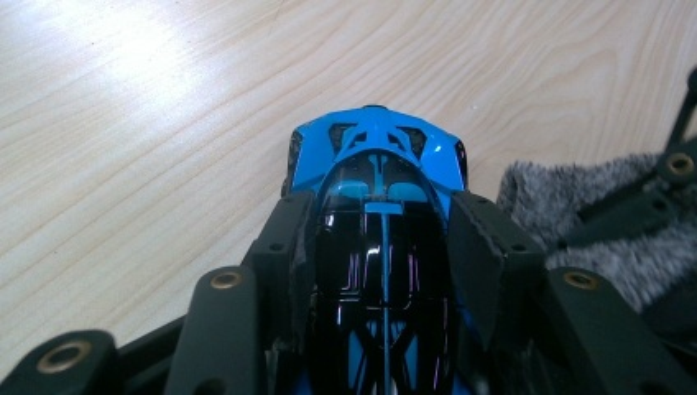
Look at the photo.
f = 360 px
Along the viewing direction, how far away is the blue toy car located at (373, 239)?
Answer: approximately 91 millimeters
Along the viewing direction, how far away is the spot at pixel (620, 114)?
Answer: approximately 193 millimeters
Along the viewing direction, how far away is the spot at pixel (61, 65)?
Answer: approximately 174 millimeters
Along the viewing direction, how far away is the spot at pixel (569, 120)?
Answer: approximately 186 millimeters
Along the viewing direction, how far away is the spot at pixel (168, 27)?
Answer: approximately 195 millimeters
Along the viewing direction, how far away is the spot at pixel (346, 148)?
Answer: approximately 122 millimeters
